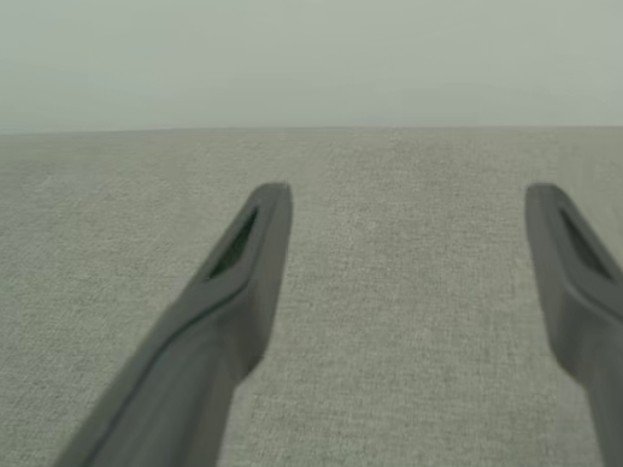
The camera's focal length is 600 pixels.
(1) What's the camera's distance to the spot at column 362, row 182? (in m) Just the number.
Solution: 0.415
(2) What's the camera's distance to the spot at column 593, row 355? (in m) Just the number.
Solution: 0.077
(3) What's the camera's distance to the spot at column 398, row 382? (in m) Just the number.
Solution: 0.262
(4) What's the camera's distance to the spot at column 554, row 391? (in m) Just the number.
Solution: 0.244
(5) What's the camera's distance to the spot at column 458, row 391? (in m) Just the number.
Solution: 0.252
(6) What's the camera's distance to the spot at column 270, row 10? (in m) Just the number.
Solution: 0.654
